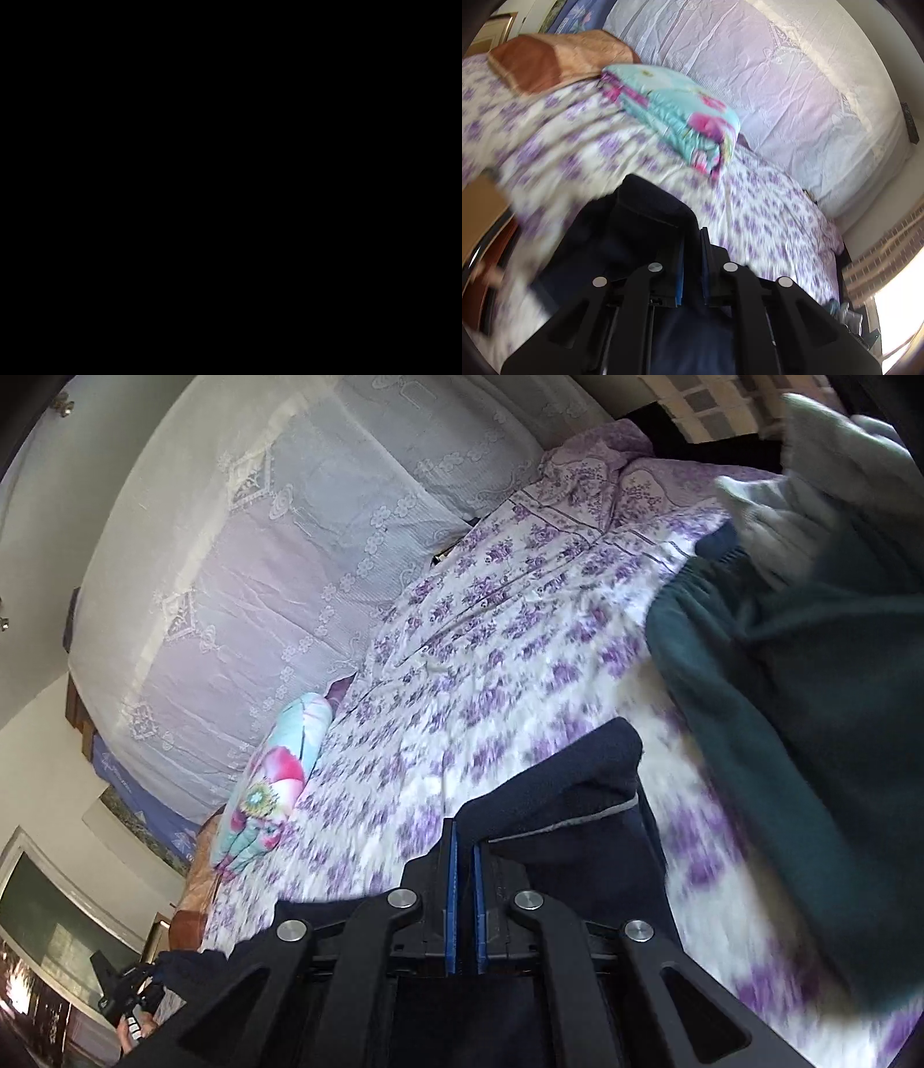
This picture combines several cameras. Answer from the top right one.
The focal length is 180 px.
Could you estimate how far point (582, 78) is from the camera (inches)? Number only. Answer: 13.1
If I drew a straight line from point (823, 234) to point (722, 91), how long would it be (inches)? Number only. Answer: 37.2
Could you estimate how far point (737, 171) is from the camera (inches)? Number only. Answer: 26.3
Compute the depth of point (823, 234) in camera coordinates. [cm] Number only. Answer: 79.4
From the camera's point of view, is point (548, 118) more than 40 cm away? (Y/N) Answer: N
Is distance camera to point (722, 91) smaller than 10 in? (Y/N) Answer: N
